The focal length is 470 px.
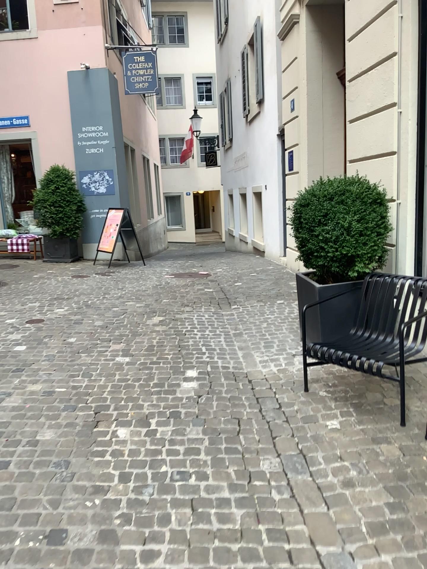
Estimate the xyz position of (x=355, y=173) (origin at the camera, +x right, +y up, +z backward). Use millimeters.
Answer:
(1353, 991, -4465)

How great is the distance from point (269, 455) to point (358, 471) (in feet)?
1.51

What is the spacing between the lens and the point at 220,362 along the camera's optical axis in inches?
150

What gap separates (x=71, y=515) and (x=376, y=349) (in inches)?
86.7

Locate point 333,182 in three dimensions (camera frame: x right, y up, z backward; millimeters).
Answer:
(931, 738, -3637)

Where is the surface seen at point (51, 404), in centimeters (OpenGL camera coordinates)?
(-105, -82, -307)

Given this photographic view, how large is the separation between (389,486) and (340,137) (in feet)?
11.4

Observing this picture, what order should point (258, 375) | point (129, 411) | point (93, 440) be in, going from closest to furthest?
point (93, 440) → point (129, 411) → point (258, 375)

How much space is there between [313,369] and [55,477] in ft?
6.68

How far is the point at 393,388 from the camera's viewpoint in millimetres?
3209

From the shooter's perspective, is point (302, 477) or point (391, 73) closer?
point (302, 477)

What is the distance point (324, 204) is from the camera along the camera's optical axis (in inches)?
139

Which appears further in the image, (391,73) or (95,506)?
(391,73)

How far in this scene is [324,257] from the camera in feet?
11.9

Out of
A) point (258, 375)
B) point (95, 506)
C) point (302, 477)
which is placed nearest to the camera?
point (95, 506)

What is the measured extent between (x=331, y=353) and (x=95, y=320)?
2490mm

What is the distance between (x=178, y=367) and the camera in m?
3.73

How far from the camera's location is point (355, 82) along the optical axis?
4359 mm

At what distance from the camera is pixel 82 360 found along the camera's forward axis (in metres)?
3.82

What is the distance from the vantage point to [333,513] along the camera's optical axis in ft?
6.88

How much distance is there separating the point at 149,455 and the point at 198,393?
2.60 ft

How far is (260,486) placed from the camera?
2293 millimetres
